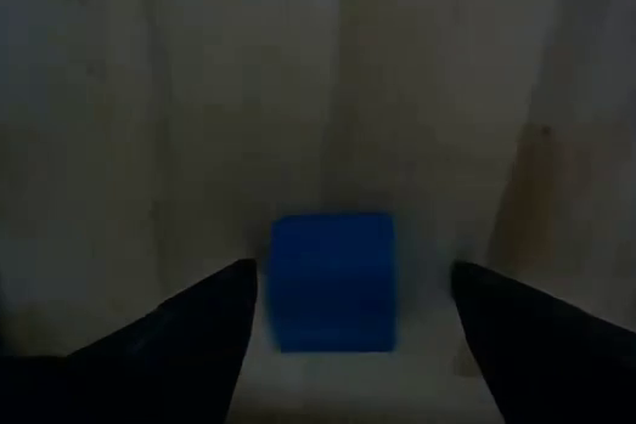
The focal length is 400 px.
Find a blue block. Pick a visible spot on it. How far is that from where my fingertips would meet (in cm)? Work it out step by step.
Where the fingertips would meet: at (361, 275), depth: about 10.9 cm
Blue block: at (332, 280), depth: about 9.4 cm
Ahead = object depth - fingertip depth = 9.4 - 10.9 = -1.5 cm
Right of the fingertips: about -0.8 cm
Down from the fingertips: about -0.2 cm
Straight-line distance = sqrt(ahead^2 + right^2 + down^2) = sqrt((-1.5)^2 + (-0.8)^2 + (-0.2)^2) = 1.7 cm
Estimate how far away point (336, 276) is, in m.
0.094
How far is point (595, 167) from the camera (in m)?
0.096
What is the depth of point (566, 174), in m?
0.098
